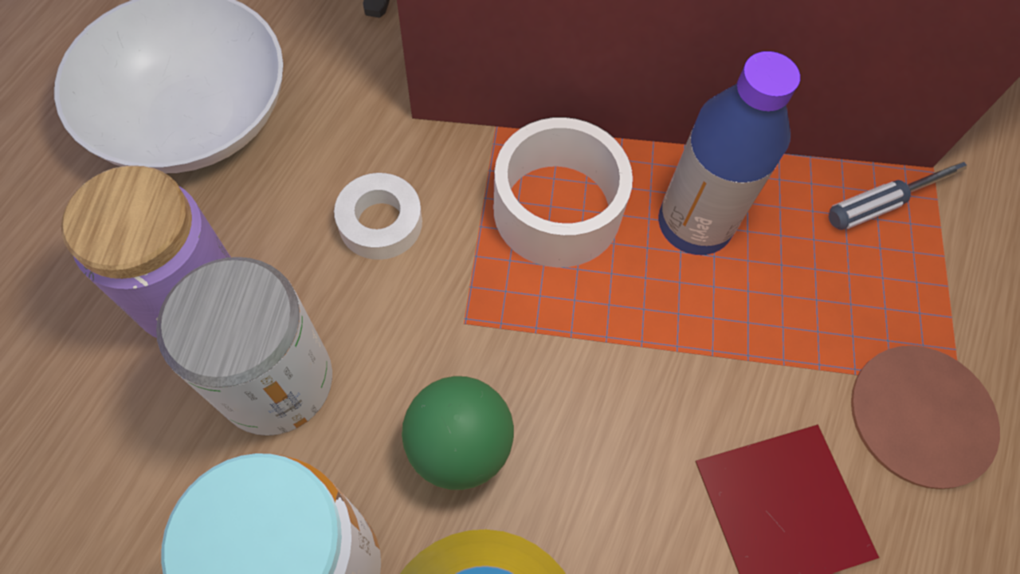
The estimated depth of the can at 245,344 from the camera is 15.8 in.
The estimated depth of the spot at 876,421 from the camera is 19.9 in.
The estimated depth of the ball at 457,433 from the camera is 17.0 in.
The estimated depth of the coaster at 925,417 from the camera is 20.0 in.
